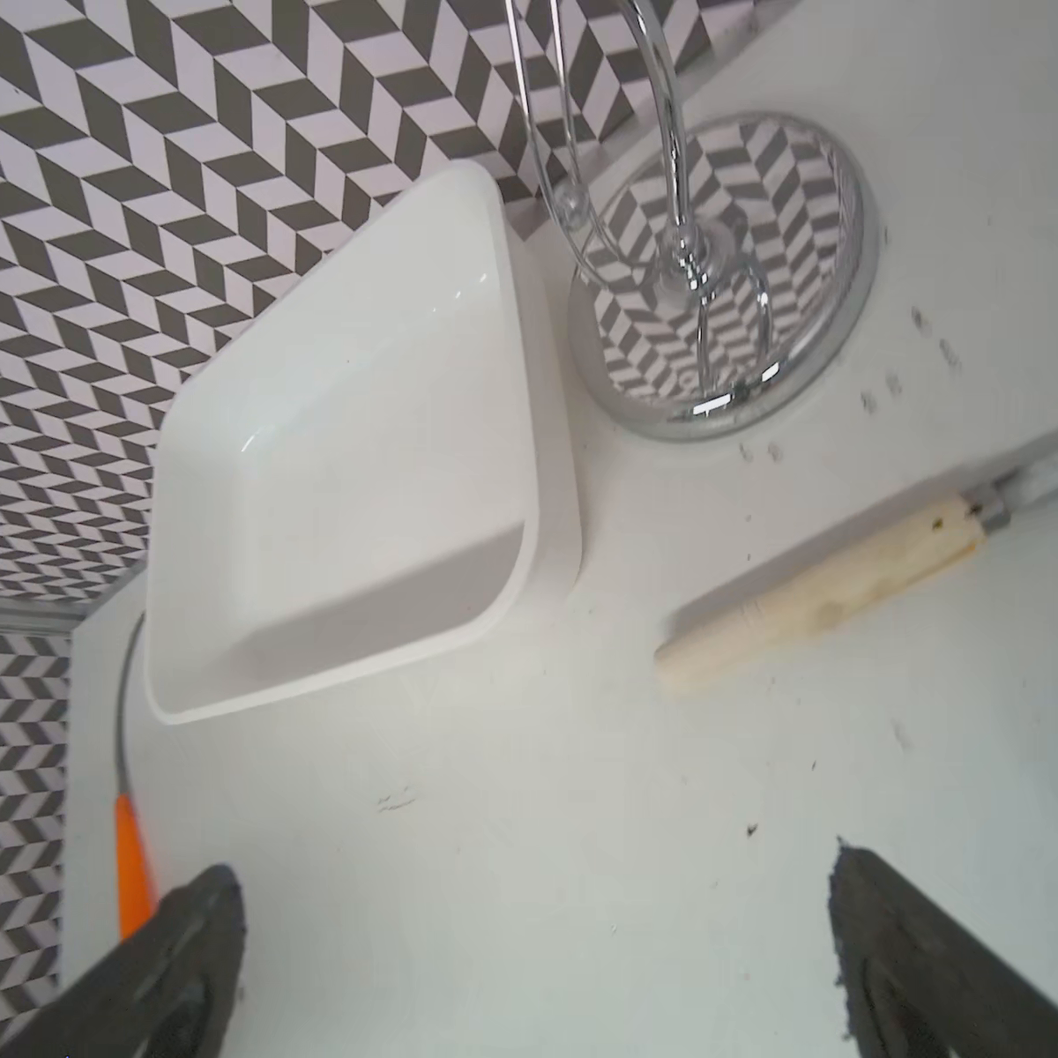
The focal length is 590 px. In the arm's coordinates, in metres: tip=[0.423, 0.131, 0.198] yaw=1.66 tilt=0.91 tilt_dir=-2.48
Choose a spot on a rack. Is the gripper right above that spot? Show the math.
Rack: at (726, 293)
Spot straight below the gripper: (756, 791)
Offset right in the picture ≈ 0.013 m (as if seen from straight overhead; perspective puts the point's pixel left of the landing spot)
Offset up in the picture ≈ 0.197 m
Picture right, in the arm's axes = (cos(yaw), sin(yaw)) = (cos(1.66), sin(1.66)) = (-0.089, 0.996)
Picture up, in the arm's axes = (-sin(yaw), cos(yaw)) = (-0.996, -0.089)
Move = offset right × picture right + offset up × picture up = 0.013 × (-0.089, 0.996) + 0.197 × (-0.996, -0.089) = (-0.197, -0.005) m
Target = tip + move = (0.423, 0.131) + (-0.197, -0.005) = (0.226, 0.126) m
Length of the move = √((-0.197)² + (-0.005)²) = 0.197 m
Lined up (within 0.02 m)? 0.197 ≥ 0.02, so no
